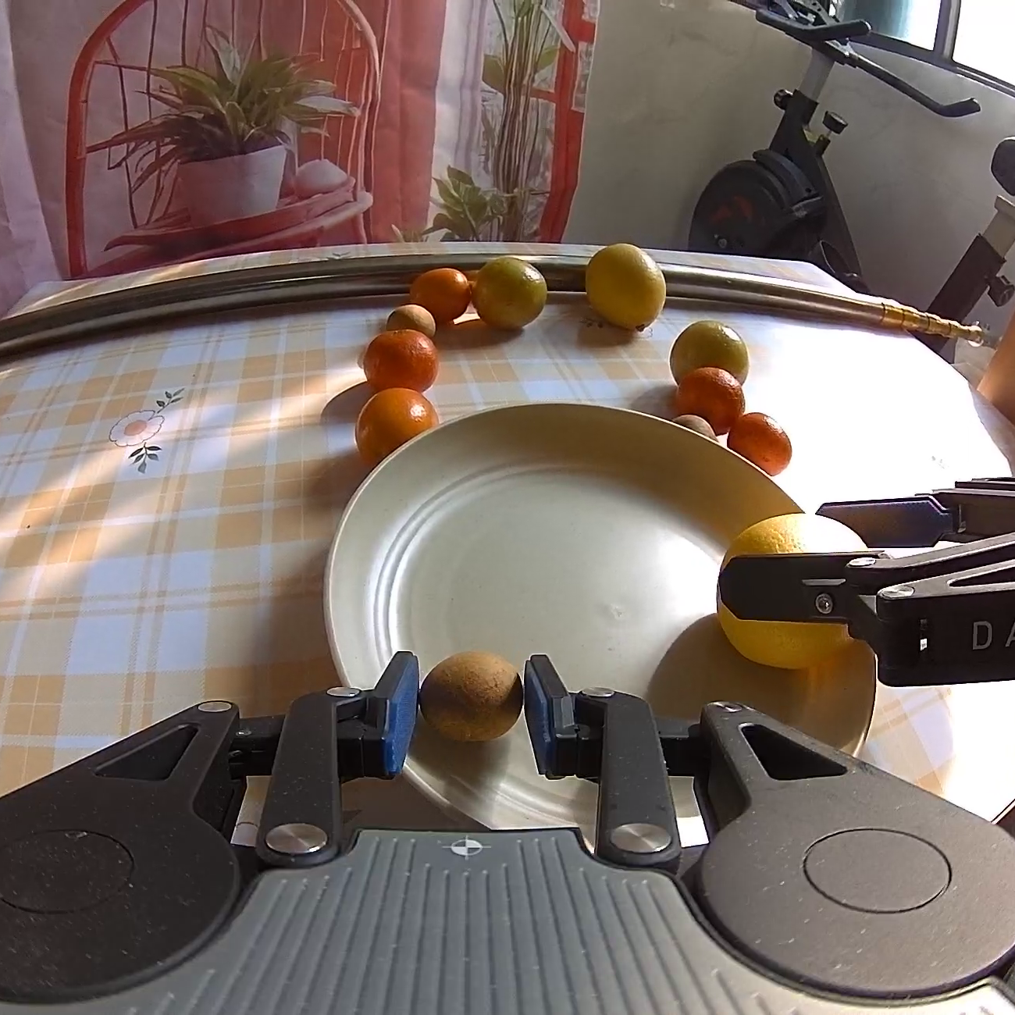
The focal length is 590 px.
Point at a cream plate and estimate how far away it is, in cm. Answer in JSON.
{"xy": [518, 532], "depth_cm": 22.8}
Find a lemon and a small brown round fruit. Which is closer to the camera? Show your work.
Lemon: pixel (625, 286), depth ≈ 34.8 cm
Small brown round fruit: pixel (471, 696), depth ≈ 13.9 cm
Compare the depths: 13.9 < 34.8
Closer to the camera: small brown round fruit
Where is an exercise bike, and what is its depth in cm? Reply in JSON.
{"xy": [792, 196], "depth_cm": 97.2}
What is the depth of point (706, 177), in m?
1.304
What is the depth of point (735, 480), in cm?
23.9
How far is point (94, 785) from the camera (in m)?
0.062
